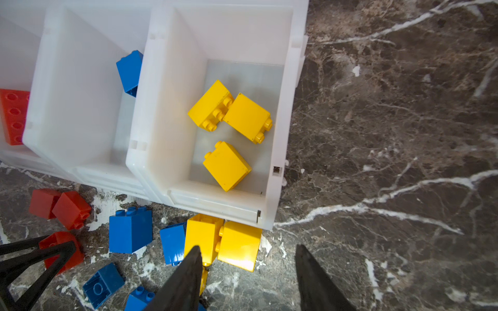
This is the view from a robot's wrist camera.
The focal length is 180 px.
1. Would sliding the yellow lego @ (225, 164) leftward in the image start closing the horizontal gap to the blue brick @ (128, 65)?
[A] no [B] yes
[B]
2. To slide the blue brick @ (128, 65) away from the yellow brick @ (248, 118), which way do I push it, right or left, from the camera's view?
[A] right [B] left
[B]
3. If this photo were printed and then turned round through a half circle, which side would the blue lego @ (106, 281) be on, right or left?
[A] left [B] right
[B]
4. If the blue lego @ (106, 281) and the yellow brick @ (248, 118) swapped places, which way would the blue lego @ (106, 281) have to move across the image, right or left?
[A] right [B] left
[A]
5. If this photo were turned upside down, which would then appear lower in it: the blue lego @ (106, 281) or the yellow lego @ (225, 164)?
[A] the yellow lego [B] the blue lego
[A]
